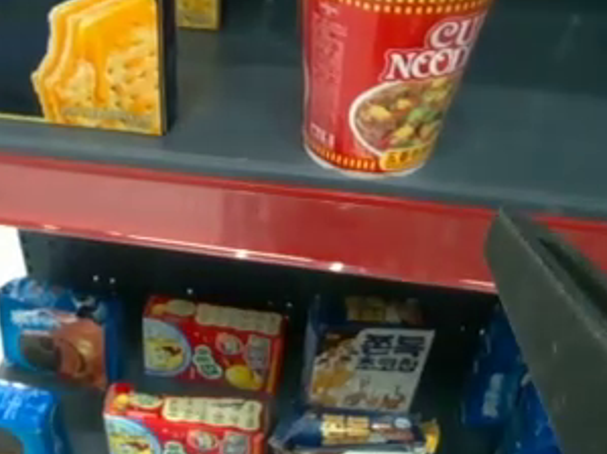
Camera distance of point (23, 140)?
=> 35.5cm.
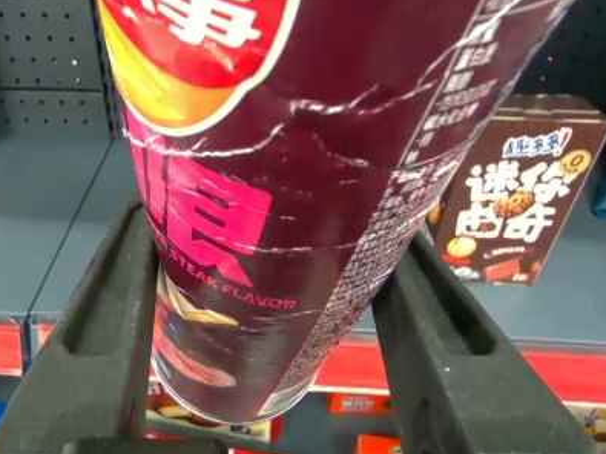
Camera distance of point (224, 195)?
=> 6.9cm.
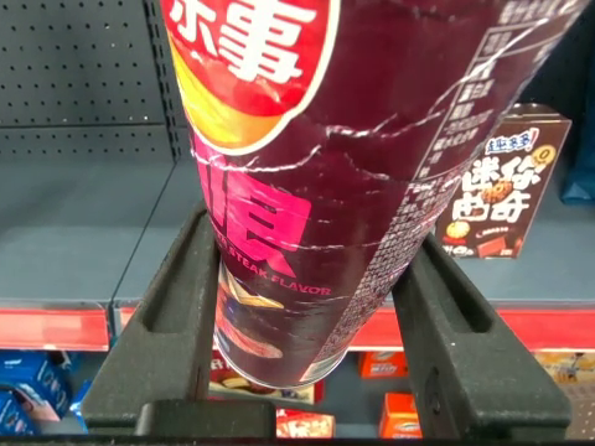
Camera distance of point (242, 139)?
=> 6.2cm.
